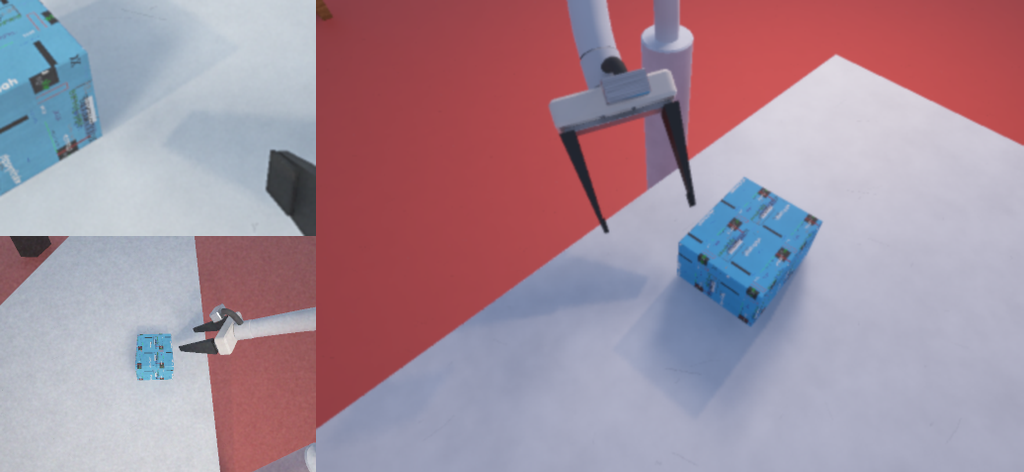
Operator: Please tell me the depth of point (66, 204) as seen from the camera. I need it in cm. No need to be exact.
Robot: 17
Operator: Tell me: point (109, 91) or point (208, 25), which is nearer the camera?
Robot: point (109, 91)
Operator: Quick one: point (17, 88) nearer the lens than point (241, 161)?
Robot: Yep
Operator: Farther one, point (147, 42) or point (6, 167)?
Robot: point (147, 42)
